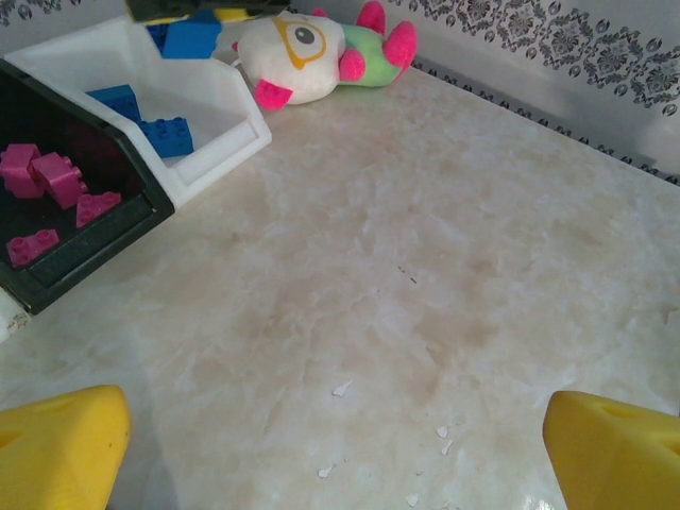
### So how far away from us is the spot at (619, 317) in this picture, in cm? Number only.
35.2

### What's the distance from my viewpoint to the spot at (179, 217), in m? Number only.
0.357

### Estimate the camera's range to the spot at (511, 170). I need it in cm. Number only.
45.8

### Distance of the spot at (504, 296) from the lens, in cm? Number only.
35.1

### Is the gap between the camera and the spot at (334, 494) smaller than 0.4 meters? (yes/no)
yes

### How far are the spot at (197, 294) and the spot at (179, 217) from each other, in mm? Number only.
81

